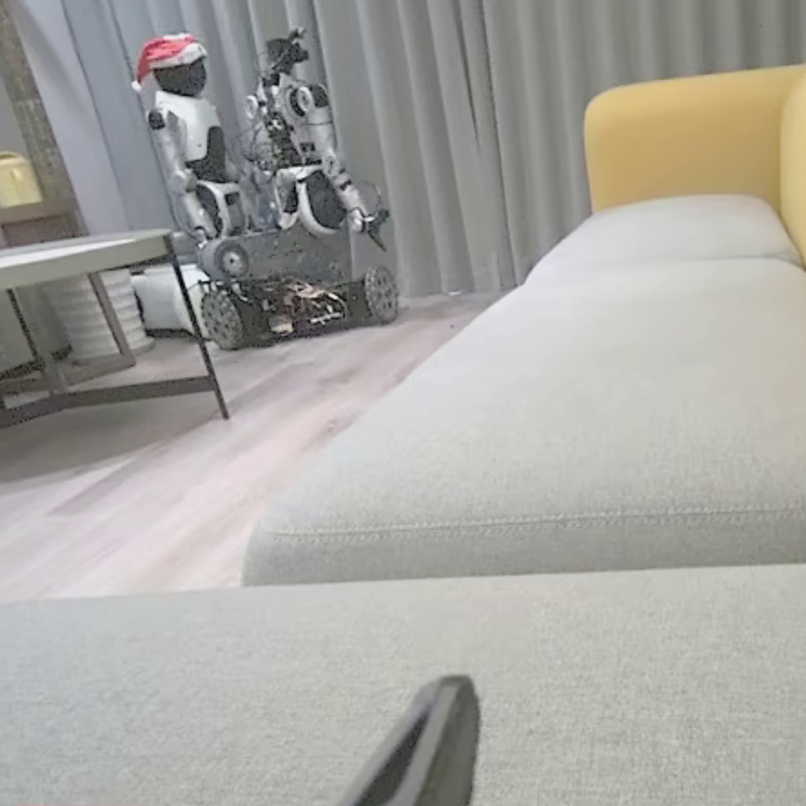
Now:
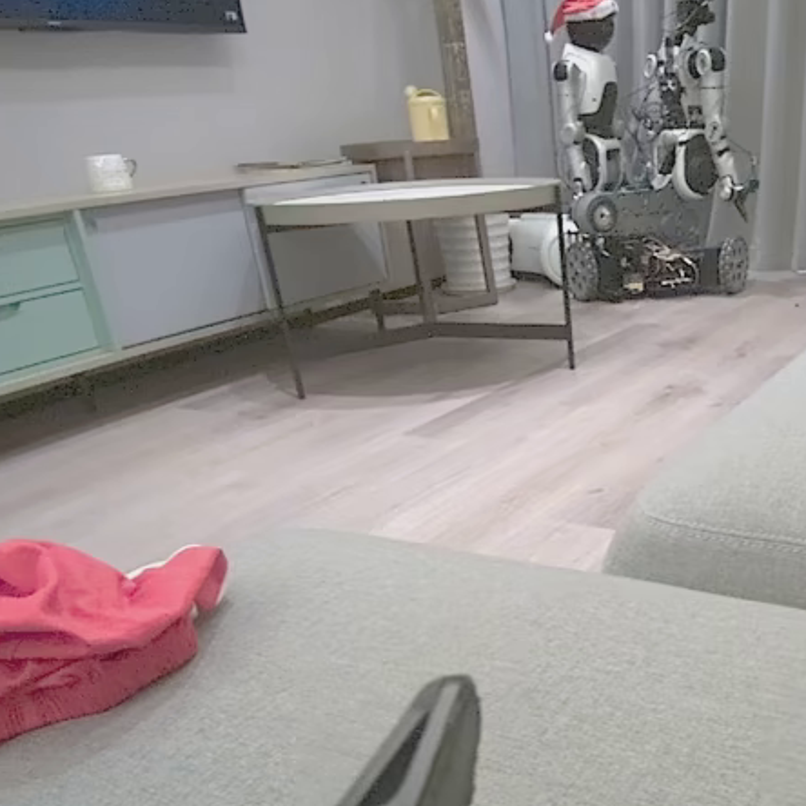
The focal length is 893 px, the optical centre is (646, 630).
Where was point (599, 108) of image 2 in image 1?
[207, 153]
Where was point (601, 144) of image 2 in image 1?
[217, 189]
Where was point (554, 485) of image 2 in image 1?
[221, 537]
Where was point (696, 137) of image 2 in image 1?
[314, 173]
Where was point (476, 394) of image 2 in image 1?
[123, 462]
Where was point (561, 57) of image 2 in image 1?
[154, 105]
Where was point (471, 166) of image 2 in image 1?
[72, 226]
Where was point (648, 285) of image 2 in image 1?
[297, 325]
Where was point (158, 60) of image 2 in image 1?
out of view
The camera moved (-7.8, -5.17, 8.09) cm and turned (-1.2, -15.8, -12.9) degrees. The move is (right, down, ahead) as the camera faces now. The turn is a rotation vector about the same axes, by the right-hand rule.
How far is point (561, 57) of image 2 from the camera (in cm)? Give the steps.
In image 1: (154, 105)
Lens distortion: too large to triangulate
Estimated depth ≈ 343.4 cm
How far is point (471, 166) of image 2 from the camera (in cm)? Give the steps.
In image 1: (72, 226)
Lens distortion: too large to triangulate
Estimated depth ≈ 320.3 cm
